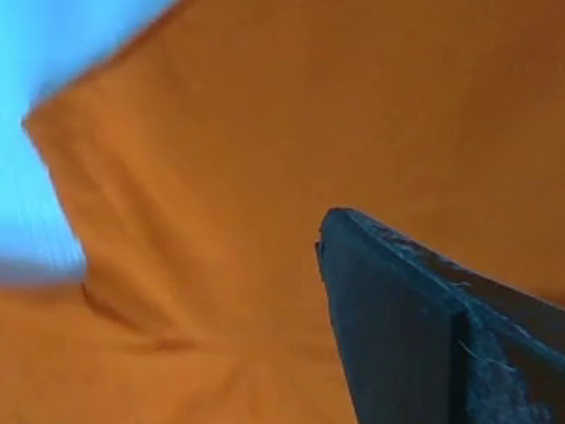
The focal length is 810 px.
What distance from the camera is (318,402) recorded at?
0.26 metres

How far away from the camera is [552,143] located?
22.4 cm

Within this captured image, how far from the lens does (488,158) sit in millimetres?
227

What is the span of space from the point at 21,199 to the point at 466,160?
0.436 feet

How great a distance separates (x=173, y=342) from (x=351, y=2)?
4.62 inches

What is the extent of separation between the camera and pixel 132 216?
0.25m

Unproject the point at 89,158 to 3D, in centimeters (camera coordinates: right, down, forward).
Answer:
(-6.0, -1.6, 24.5)

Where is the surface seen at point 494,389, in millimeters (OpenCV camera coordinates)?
(21, 18, 95)

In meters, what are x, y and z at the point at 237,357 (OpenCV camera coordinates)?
(-0.015, 0.044, 0.260)

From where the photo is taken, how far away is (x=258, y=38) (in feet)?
0.74

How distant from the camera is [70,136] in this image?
24.3 cm

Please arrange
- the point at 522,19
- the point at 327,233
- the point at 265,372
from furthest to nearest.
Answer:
the point at 265,372, the point at 522,19, the point at 327,233

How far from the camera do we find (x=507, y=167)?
22.7cm

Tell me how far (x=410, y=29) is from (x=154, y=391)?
0.453 ft

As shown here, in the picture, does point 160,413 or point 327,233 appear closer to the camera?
point 327,233

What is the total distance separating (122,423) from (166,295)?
52mm

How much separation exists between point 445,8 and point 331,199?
0.06 metres

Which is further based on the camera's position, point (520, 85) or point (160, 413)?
point (160, 413)

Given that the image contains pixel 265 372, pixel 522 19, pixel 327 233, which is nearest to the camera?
pixel 327 233

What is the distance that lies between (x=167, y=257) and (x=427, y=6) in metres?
0.10

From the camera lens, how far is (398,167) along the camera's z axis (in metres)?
0.23

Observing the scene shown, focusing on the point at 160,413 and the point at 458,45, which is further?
the point at 160,413

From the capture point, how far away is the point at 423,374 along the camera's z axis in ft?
0.37
